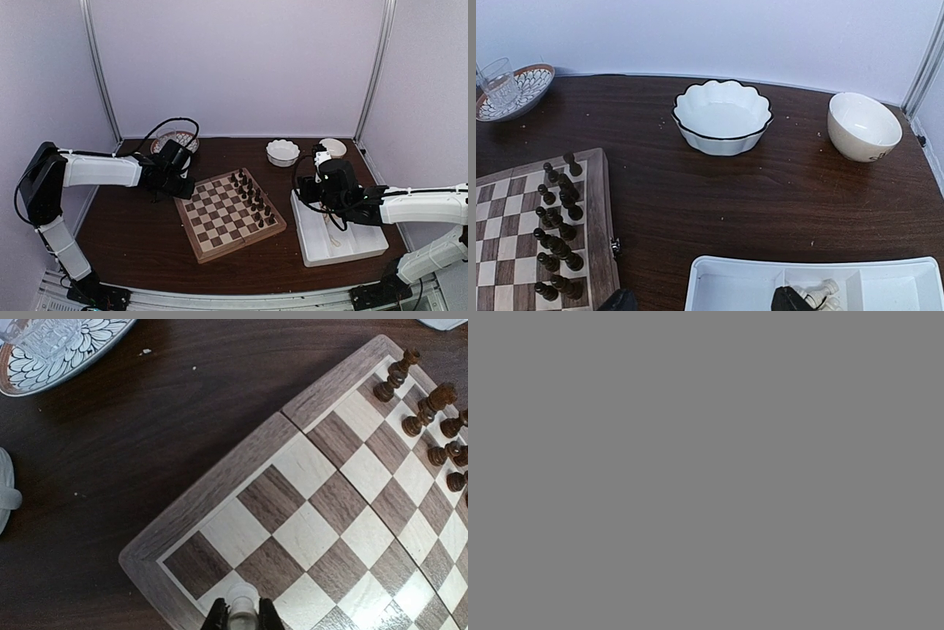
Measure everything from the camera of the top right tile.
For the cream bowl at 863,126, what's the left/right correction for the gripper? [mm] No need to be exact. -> Right: 255mm.
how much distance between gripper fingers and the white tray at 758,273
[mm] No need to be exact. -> 155mm.
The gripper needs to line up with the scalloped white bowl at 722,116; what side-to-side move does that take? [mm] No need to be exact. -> Right: 32mm.
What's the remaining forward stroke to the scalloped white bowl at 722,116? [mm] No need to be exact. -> 331mm.
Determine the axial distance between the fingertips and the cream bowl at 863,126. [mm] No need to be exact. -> 287mm.
